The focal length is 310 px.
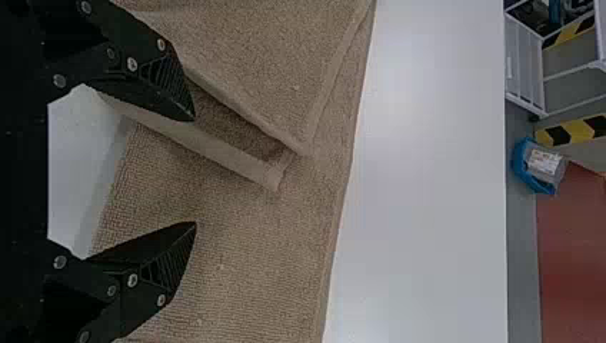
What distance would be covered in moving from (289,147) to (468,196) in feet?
0.707

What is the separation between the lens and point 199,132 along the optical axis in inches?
8.35

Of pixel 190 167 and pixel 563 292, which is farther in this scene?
pixel 563 292

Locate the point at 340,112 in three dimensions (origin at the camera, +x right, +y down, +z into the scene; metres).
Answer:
(0.029, -0.050, 0.268)

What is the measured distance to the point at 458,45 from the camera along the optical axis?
14.56 inches

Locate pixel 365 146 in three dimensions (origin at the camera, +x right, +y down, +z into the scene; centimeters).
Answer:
(5.3, -2.2, 28.5)

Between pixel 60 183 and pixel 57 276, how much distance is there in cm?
11.9

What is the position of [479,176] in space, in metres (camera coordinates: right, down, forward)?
(0.192, 0.007, 0.344)

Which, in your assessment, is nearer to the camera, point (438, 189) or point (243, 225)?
point (243, 225)

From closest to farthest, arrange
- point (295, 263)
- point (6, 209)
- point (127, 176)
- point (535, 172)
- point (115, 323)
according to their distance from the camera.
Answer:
point (6, 209) < point (115, 323) < point (127, 176) < point (295, 263) < point (535, 172)

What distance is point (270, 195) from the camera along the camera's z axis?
23.2 centimetres

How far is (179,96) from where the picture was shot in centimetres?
15.9

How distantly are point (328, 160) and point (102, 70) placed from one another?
17.0 cm

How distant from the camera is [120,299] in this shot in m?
0.117

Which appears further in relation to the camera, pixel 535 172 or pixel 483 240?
pixel 535 172

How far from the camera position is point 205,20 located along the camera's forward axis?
0.711 ft

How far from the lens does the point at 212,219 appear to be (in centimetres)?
21.3

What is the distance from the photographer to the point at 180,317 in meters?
0.195

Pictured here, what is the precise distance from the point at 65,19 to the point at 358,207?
22.5 cm

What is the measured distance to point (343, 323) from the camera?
0.813ft

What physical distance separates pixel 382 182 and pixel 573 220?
90.97 inches

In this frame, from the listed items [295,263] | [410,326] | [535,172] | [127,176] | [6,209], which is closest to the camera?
[6,209]

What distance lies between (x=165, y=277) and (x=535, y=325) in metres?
2.064
